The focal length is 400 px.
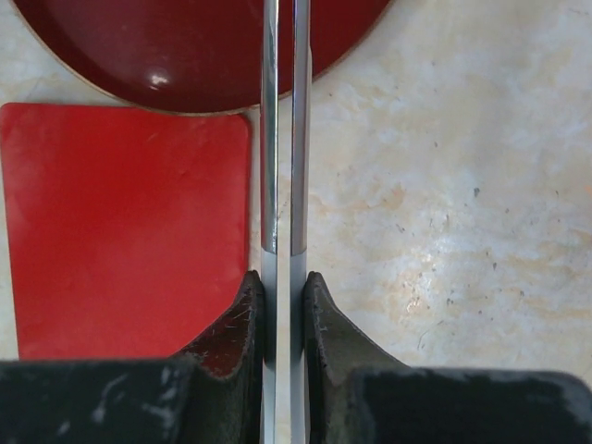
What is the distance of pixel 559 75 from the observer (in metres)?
0.261

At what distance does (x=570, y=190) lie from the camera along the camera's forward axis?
0.273 metres

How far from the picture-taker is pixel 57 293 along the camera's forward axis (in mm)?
334

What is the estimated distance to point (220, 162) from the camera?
293mm

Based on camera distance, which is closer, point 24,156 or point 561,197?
point 561,197

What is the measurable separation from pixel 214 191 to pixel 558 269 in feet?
0.842

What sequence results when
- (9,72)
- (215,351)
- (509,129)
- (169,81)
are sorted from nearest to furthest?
(215,351)
(509,129)
(169,81)
(9,72)

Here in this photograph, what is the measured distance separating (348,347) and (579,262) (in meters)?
0.277

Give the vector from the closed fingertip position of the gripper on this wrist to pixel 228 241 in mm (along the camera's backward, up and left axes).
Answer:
(-156, 6, 49)

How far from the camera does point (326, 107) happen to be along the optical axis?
0.934ft

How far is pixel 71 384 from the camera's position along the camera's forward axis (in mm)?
32

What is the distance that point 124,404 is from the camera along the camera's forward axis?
0.031 meters

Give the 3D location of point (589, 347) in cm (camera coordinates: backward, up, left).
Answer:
(-29.0, -9.3, -21.8)

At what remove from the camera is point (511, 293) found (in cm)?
29.1

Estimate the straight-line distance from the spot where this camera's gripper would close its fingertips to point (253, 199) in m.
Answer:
0.162

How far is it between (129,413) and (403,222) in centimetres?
27.7

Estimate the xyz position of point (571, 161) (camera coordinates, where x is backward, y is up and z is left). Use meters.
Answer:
(-0.269, 0.041, -0.188)

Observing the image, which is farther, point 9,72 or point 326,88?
point 9,72

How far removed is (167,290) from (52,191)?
12.1cm

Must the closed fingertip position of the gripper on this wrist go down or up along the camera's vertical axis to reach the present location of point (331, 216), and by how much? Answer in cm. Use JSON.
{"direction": "up", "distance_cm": 2.5}

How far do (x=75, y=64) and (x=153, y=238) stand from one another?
0.135m

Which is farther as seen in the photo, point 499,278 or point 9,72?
point 9,72

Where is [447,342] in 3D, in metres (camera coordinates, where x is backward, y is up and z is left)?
(-0.304, -0.093, -0.116)

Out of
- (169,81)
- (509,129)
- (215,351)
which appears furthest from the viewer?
(169,81)

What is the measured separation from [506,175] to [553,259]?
0.071 m

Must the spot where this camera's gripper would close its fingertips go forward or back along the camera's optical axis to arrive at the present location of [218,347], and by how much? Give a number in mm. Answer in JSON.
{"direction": "back", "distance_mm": 69}

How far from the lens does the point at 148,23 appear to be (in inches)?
11.29
